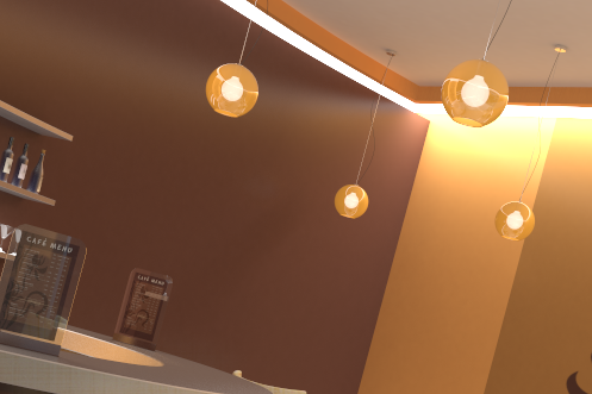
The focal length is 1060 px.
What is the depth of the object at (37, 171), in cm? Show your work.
Edges: (45, 149), (29, 190)
Physical size ≈ 29.1 cm
Apparent size = √((45 - 29)² + (190 - 149)²) = 44 px
Distance from the camera = focal length × physical size / apparent size = 1060 × 29.1 / 44 = 701.0 cm
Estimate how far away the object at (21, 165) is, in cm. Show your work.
Edges: (28, 144), (15, 186)
Physical size ≈ 28.2 cm
Apparent size = √((28 - 15)² + (186 - 144)²) = 44 px
Distance from the camera = focal length × physical size / apparent size = 1060 × 28.2 / 44 = 679.4 cm
